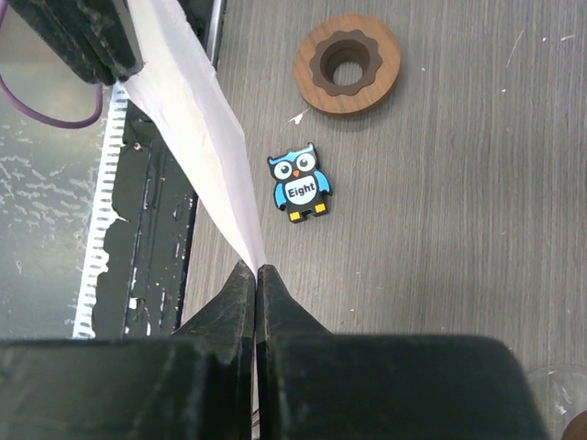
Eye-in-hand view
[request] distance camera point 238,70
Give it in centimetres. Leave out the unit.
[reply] 43.4
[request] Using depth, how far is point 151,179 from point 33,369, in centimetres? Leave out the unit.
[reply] 43.3
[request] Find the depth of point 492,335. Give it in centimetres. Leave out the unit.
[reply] 34.4
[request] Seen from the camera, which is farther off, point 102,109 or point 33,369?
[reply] point 102,109
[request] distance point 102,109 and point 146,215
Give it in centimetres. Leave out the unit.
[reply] 12.6
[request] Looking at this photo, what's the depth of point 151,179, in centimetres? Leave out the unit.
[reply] 43.7
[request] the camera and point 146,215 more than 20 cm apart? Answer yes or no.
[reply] yes
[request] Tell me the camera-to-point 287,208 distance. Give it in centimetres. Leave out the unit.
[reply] 38.1
